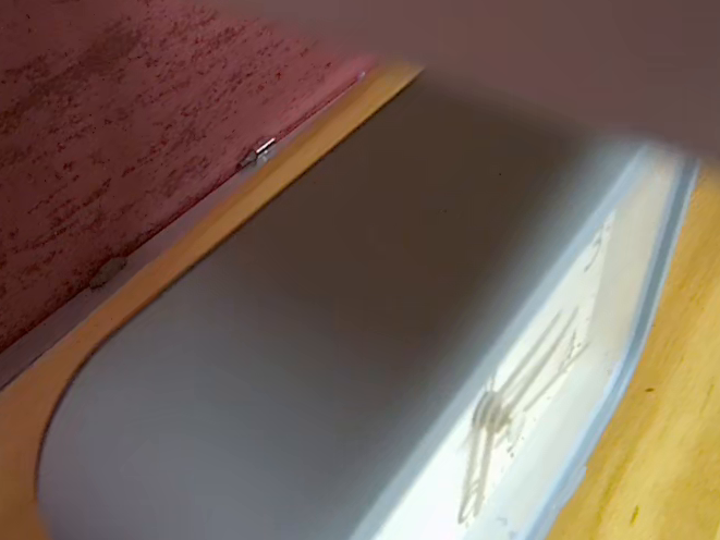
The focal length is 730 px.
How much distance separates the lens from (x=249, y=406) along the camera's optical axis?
8.6 cm

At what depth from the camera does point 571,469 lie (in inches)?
7.66

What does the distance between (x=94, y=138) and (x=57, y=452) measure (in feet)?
1.290

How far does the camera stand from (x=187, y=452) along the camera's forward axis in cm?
8.2

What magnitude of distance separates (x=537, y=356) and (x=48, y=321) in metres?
0.396

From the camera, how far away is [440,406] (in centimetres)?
9.0

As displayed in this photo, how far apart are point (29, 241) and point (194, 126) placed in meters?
0.148

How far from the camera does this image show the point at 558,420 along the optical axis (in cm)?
18.5

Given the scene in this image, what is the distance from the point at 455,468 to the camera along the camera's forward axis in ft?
0.436

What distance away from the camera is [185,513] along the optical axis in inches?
3.14

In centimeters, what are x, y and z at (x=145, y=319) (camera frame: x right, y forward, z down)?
(-2.9, 9.5, 0.6)

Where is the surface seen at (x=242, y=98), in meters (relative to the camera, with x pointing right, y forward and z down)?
(-0.093, 0.557, -0.123)

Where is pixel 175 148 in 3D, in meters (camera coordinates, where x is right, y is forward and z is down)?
(-0.134, 0.513, -0.081)

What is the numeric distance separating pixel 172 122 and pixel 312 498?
0.454m

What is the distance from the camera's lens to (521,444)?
0.558ft

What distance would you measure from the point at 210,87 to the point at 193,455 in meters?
0.468

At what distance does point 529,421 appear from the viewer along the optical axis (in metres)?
0.170
